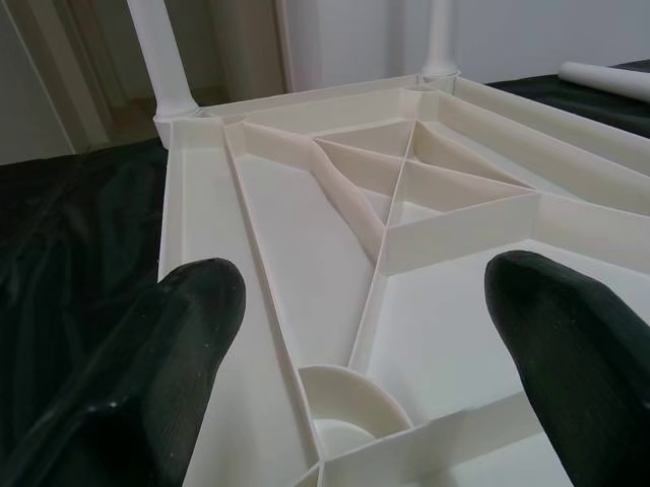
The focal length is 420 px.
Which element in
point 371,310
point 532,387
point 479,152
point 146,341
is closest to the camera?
point 146,341

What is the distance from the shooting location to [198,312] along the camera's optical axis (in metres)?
0.076

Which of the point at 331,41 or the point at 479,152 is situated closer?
the point at 479,152

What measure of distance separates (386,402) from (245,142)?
31.8 centimetres

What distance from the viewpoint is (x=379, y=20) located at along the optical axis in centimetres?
59.4

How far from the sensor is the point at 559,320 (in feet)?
0.239

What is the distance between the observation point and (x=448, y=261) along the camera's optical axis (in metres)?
0.230

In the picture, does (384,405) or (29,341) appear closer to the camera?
(384,405)

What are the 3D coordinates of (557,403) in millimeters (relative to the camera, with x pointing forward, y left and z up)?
(74, -42, -29)

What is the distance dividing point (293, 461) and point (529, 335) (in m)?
0.082

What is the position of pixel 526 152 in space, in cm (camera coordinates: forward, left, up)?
(33.2, -16.3, 7.3)

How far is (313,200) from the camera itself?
30.2cm

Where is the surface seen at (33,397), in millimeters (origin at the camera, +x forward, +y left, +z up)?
(182, 129, -68)

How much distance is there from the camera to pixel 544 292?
77 millimetres

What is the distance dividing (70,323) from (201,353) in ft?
0.625

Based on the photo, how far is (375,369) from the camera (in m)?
0.166

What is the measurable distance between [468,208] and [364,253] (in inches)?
2.49

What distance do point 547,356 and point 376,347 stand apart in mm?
103

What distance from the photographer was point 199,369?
76mm

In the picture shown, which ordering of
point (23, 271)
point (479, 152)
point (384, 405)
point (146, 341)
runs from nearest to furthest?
point (146, 341), point (384, 405), point (23, 271), point (479, 152)

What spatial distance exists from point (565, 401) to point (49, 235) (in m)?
0.359

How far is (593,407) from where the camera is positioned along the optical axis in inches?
2.52

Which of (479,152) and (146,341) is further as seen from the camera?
(479,152)
